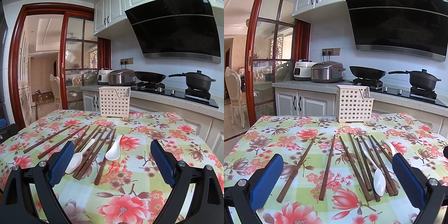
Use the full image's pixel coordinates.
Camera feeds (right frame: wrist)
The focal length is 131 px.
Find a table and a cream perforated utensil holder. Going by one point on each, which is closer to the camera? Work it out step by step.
Table: at (270, 131), depth ~ 42.5 cm
Cream perforated utensil holder: at (353, 104), depth ~ 51.9 cm
Depths: 42.5 < 51.9
Answer: table
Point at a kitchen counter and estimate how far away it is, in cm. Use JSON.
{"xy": [400, 102], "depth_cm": 67.4}
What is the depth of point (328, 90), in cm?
90.1
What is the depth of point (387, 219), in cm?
15.7
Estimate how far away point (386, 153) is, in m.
0.341
